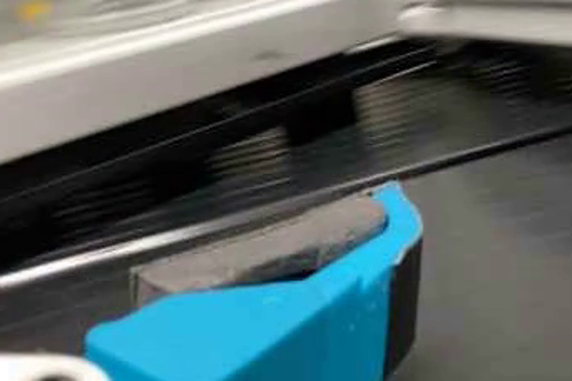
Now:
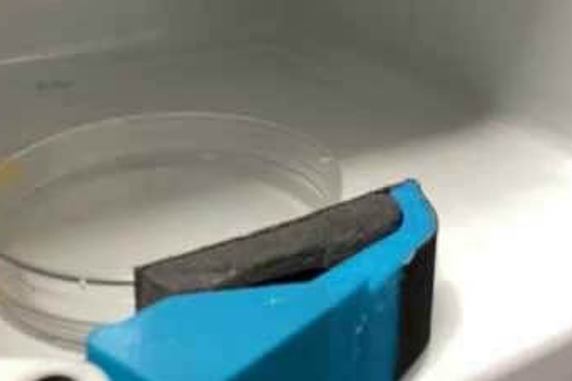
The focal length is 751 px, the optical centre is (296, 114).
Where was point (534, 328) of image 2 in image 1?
[279, 9]
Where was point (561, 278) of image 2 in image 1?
[296, 1]
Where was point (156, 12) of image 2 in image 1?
out of view
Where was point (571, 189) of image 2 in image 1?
out of view
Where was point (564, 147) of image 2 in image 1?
out of view
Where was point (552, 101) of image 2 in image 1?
out of view
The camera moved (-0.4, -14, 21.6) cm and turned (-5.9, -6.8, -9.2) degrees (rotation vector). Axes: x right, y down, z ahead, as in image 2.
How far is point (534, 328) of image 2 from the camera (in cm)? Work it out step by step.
In image 1: (279, 9)
Lens distortion: small
Corrected for the turn = (279, 9) rotated by (5.9, 6.8, 9.2) degrees = (392, -66)
Shift in y = -66 - 328 = -394 px
Pixels from centre = -66 - 114 = -180 px
Depth = (focal length * move down - pixels from centre * move ahead) / shift = (751 * (-14) - (-180) * 21.6) / (-394) = (-10514 - (-3888)) / (-394) = -6626 / (-394) = 16.8 cm
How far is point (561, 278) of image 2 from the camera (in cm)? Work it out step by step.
In image 1: (296, 1)
Lens distortion: small
Corrected for the turn = (296, 1) rotated by (5.9, 6.8, 9.2) degrees = (411, -72)
Shift in y = -72 - 278 = -350 px
Pixels from centre = -72 - 114 = -186 px
Depth = (focal length * move down - pixels from centre * move ahead) / shift = (751 * (-14) - (-186) * 21.6) / (-350) = (-10514 - (-4017.6)) / (-350) = -6496.4 / (-350) = 18.6 cm
